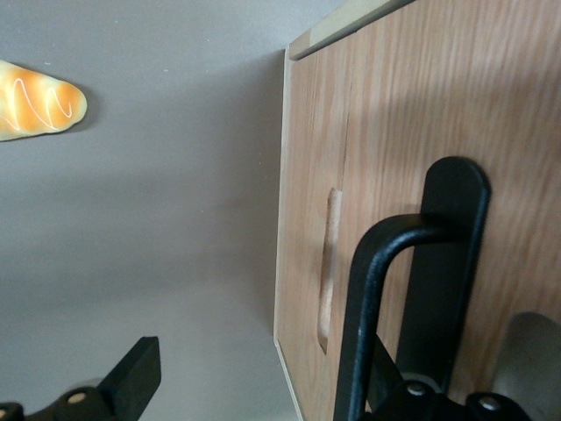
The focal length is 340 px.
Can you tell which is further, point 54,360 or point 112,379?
point 54,360

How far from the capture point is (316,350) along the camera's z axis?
0.873 feet

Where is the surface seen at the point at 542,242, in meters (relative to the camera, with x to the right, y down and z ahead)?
(0.066, 0.007, 0.087)

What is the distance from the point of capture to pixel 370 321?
11.5 centimetres

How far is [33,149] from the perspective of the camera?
30.5 centimetres

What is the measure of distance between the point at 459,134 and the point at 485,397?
0.266 ft

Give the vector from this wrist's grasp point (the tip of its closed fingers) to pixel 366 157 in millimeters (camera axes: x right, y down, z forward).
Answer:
(56, -83, 15)

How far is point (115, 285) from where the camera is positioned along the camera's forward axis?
14.08 inches

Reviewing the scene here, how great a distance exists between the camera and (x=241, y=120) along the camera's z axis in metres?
0.342

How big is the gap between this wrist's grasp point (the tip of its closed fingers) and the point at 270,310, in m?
0.257

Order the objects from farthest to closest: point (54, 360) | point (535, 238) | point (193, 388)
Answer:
1. point (193, 388)
2. point (54, 360)
3. point (535, 238)

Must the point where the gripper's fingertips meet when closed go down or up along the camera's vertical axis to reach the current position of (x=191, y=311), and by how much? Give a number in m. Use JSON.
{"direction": "down", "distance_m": 0.057}

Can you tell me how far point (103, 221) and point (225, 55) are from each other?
0.660ft

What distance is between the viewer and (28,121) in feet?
0.900

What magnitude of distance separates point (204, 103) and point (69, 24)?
125mm

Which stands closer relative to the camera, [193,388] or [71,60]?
[71,60]

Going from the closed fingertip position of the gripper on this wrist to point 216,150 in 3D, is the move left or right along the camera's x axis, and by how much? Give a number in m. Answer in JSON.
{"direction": "left", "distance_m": 0.056}

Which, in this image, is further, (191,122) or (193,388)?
(193,388)

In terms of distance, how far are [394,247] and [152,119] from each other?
0.934 ft

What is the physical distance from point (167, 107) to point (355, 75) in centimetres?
20.3

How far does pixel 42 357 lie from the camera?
1.185ft

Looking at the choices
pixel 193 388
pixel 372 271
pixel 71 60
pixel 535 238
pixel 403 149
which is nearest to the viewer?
pixel 535 238

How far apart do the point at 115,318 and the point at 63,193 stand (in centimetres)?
14.4

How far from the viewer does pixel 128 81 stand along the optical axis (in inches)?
12.14

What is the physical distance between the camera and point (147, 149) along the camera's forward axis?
32.8 centimetres

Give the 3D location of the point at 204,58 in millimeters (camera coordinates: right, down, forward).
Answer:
(-74, -148, 318)

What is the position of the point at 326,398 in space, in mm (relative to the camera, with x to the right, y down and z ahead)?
(32, 134, 247)
